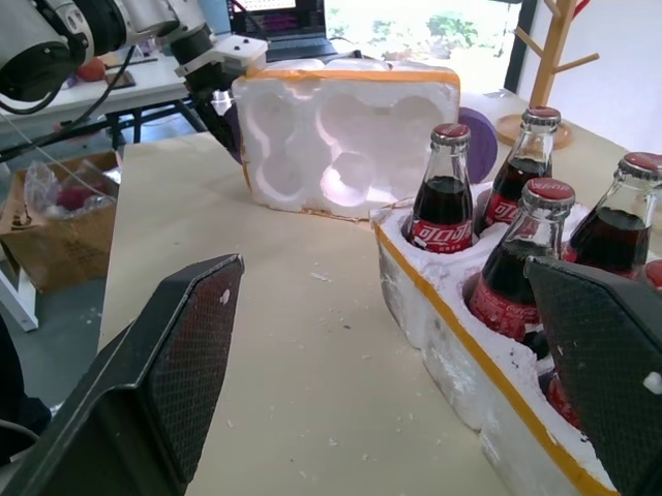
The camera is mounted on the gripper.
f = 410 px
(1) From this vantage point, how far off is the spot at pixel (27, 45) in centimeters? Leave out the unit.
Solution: 31.7
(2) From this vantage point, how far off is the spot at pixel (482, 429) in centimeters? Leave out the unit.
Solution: 27.4
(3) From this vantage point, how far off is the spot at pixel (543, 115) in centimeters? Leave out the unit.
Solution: 31.5
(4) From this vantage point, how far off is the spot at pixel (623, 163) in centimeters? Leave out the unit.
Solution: 24.4
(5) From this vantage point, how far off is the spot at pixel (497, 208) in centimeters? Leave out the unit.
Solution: 35.2
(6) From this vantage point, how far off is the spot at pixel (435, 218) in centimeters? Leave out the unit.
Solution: 31.7
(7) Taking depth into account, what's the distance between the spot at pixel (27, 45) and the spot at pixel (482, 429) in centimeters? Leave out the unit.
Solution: 44.5
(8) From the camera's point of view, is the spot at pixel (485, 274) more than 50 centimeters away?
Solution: no
